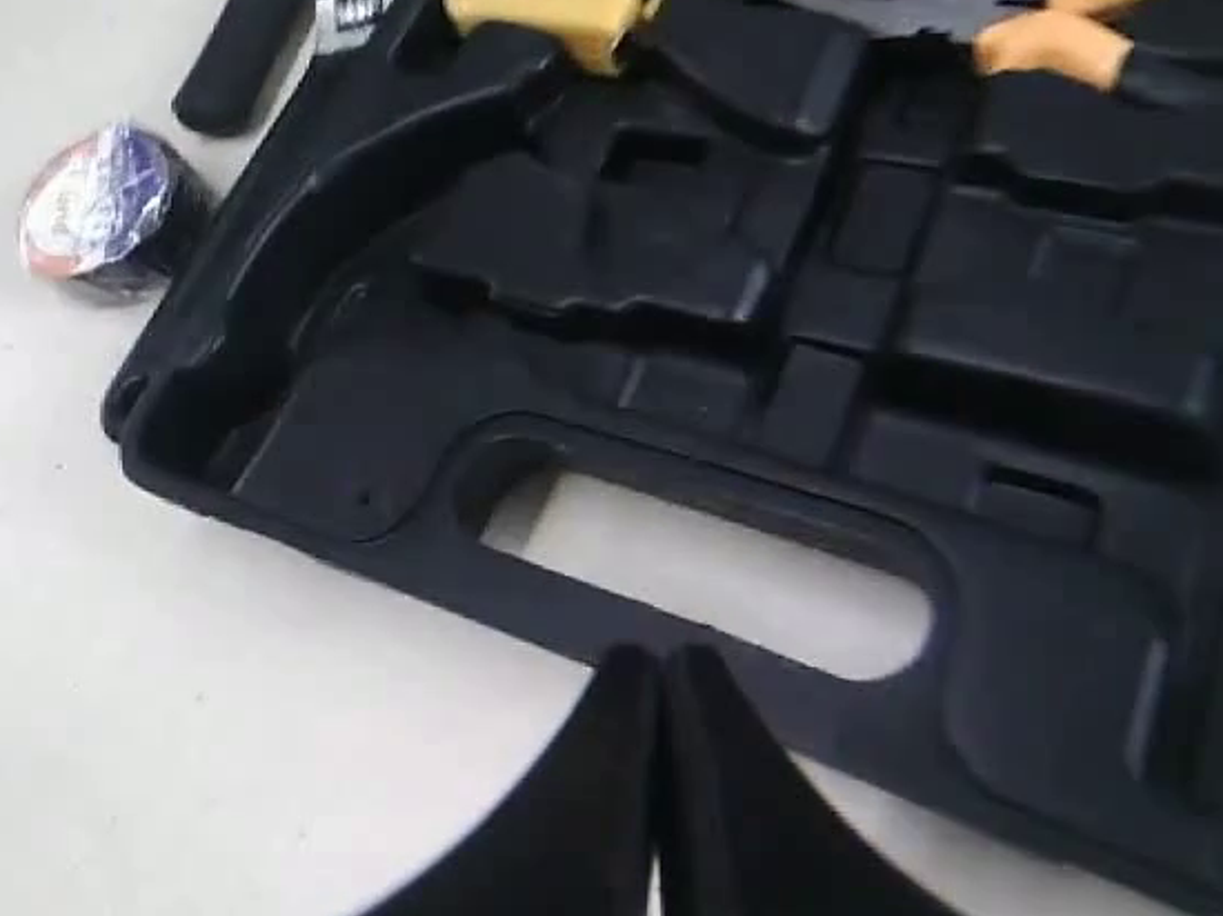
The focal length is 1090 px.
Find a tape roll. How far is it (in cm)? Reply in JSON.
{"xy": [105, 210], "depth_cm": 30.6}
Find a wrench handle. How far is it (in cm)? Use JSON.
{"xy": [247, 54], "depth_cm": 33.4}
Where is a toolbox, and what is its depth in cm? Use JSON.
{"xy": [1037, 296], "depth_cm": 21.0}
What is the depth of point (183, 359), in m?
0.259
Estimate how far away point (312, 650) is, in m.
0.244
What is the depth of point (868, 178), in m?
0.242
